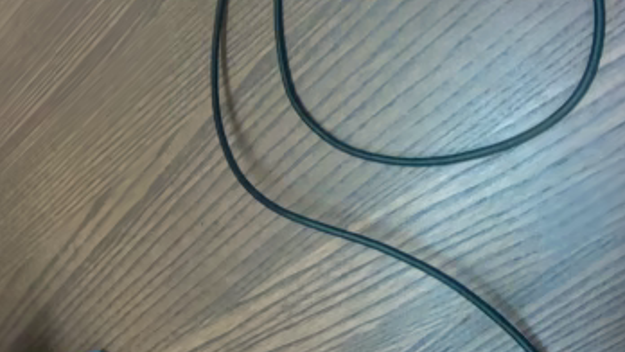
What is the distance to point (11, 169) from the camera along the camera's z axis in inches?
17.93

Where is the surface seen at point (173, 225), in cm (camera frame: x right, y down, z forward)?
(-9.4, 3.4, 38.8)

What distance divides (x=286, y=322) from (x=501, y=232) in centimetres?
13.6

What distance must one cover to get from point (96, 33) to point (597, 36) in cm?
32.9

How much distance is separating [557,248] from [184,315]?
23.1 centimetres

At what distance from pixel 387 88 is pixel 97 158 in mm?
218

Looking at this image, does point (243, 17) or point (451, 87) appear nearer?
point (451, 87)

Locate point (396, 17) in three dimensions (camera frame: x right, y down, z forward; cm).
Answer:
(4.6, -8.9, 33.7)

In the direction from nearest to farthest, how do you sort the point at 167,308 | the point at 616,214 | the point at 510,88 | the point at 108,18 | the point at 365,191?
the point at 616,214, the point at 510,88, the point at 365,191, the point at 167,308, the point at 108,18

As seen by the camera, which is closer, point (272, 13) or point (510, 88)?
point (510, 88)

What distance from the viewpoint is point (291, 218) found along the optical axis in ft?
1.143

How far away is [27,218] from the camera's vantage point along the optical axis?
444 millimetres

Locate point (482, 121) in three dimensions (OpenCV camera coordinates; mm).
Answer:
(89, -28, 314)

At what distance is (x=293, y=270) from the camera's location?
0.351 m

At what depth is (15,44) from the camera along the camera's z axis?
18.20 inches

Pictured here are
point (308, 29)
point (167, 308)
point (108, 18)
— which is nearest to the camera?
point (308, 29)

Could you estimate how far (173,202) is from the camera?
0.389 meters

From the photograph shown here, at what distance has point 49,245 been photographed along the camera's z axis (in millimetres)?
434

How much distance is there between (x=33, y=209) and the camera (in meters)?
0.442

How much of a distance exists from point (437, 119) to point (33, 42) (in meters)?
0.326

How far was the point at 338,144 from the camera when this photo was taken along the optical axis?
0.343m

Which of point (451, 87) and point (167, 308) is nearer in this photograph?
point (451, 87)

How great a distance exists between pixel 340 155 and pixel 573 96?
0.125 meters
